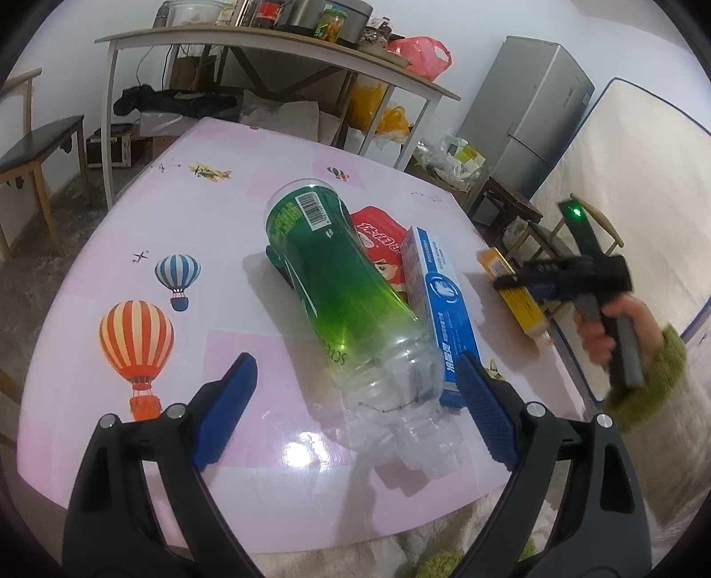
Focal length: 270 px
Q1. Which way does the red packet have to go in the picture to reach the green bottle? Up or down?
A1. Down

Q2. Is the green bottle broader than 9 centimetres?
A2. Nope

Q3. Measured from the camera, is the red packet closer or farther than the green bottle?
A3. Farther

